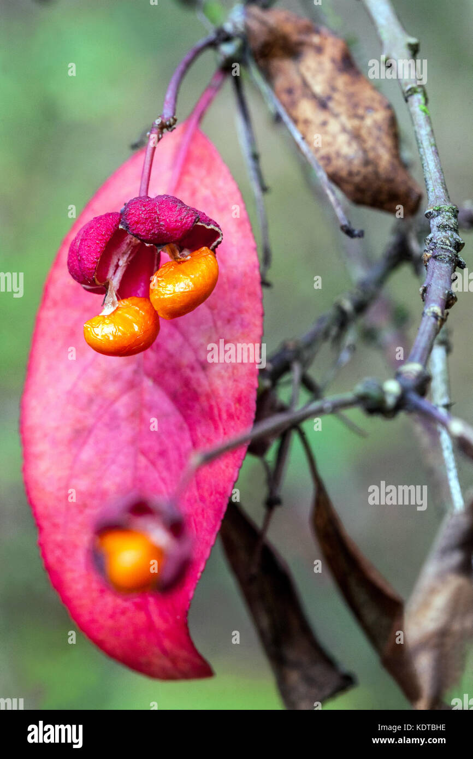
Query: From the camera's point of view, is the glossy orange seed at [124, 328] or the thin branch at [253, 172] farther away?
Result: The thin branch
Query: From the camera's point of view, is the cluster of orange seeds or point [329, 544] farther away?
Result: Point [329, 544]
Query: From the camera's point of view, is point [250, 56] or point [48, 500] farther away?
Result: Point [250, 56]
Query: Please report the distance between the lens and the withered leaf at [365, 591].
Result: 137mm
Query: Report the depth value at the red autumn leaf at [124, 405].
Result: 121mm
